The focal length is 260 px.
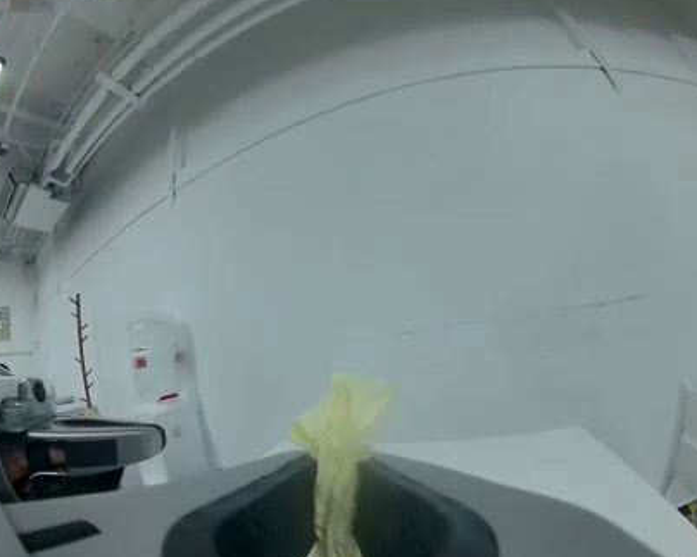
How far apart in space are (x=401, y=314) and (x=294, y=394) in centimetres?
56.0

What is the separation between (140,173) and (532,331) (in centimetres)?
256.9

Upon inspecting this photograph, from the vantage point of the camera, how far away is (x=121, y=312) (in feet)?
4.929

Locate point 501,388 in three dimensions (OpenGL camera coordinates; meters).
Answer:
(0.539, -0.371, -0.782)

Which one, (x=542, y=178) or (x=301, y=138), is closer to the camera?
(x=542, y=178)

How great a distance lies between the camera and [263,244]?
117.4 centimetres

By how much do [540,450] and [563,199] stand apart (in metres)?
0.864

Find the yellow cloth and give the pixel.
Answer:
(340, 445)

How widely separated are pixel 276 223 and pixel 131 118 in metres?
2.060

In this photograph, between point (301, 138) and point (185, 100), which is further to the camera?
point (185, 100)

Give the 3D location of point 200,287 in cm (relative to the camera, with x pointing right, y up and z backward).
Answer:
(-77.5, -2.9, -126.5)

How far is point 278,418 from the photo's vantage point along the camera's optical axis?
1.022 metres

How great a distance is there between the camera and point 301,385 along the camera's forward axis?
1.015 m

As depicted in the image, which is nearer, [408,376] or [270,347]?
[408,376]

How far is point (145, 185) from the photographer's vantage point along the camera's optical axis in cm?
158.3

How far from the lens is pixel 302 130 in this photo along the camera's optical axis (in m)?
1.211

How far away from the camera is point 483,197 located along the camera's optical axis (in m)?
0.913

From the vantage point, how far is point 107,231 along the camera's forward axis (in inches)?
67.31
